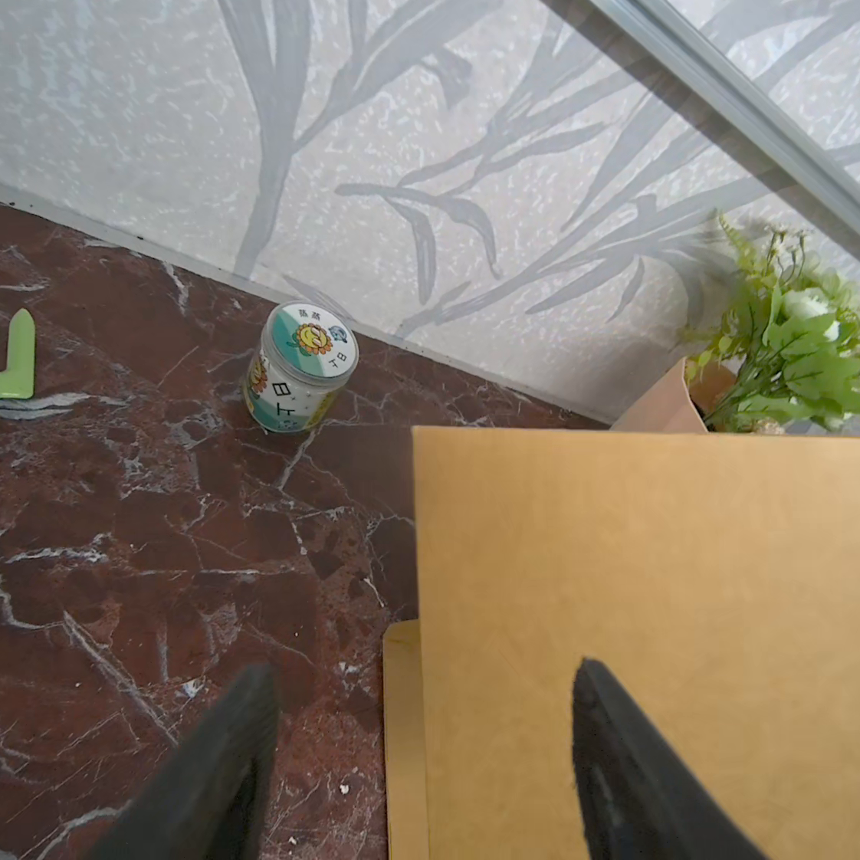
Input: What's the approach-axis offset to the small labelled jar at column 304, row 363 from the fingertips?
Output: The forward offset of the small labelled jar at column 304, row 363 from the gripper's fingertips along the gripper's axis is 13.0 inches.
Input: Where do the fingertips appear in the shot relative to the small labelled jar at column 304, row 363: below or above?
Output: In the shot, the fingertips are below the small labelled jar at column 304, row 363.
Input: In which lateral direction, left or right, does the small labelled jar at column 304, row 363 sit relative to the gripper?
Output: For alignment with the small labelled jar at column 304, row 363, the direction of travel is left.
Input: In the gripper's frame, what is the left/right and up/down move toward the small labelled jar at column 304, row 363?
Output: The in-plane displacement from the gripper axis to the small labelled jar at column 304, row 363 amounts to 3.8 inches left and 3.2 inches down.
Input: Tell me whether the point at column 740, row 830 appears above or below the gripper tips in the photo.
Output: The point at column 740, row 830 appears below the gripper tips in the photo.
